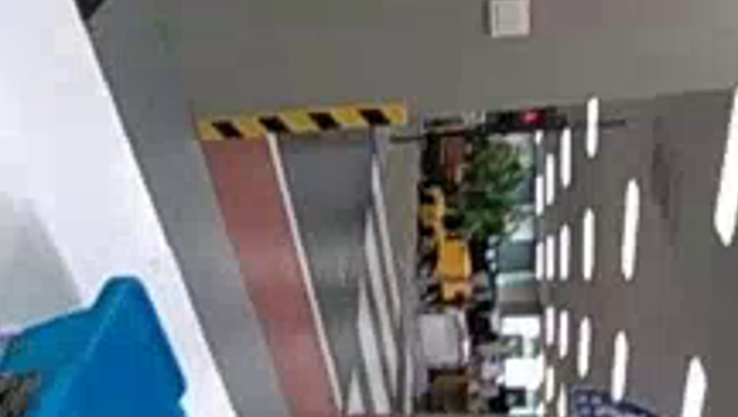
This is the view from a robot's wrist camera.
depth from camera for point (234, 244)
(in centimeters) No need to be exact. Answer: 317 cm, roughly.
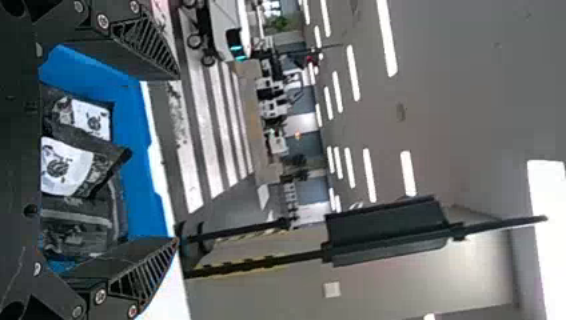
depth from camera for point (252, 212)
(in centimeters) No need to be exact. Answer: 587 cm, roughly.
